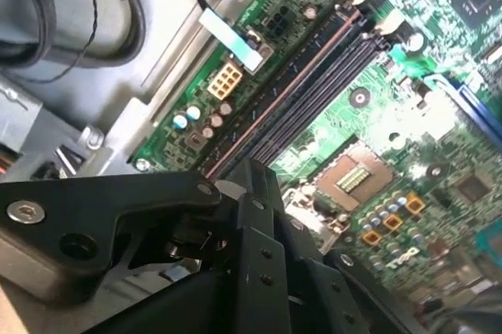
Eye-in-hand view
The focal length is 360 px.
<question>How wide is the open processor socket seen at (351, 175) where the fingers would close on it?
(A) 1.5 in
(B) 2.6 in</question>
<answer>A</answer>
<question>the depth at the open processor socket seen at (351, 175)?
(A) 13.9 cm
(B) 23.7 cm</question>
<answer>B</answer>
